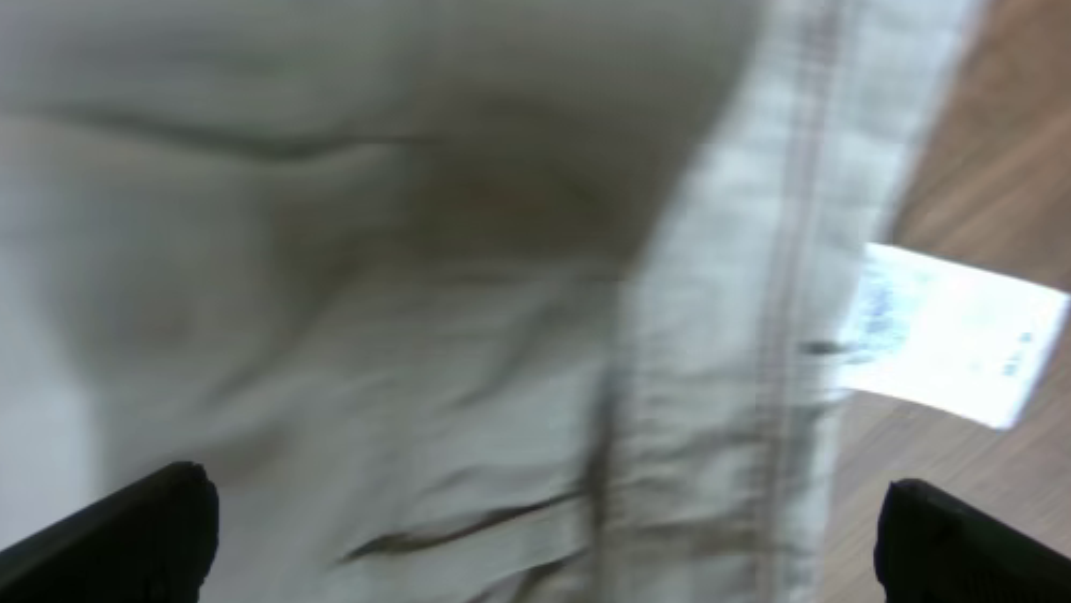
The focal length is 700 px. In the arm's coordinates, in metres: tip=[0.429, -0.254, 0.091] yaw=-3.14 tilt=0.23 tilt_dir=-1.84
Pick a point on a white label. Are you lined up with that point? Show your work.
White label: at (951, 329)
Going straight down, the gripper lands at: (526, 302)
Offset right in the image ≈ 0.122 m
Offset up in the image ≈ -0.010 m
Image right, in the arm's axes = (cos(yaw), sin(yaw)) = (cos(-3.14), sin(-3.14)) = (-1.000, -0.002)
Image up, in the arm's axes = (-sin(yaw), cos(yaw)) = (0.002, -1.000)
Move = offset right * image right + offset up * image up = 0.122 * (-1.000, -0.002) + (-0.010) * (0.002, -1.000) = (-0.122, 0.010) m
New position = tip + move = (0.429, -0.254) + (-0.122, 0.010) = (0.307, -0.244) m
Distance to move = sqrt((-0.122)^2 + 0.010^2) = 0.122 m
Lined up (within 0.02 m)? 0.122 >= 0.02, so no
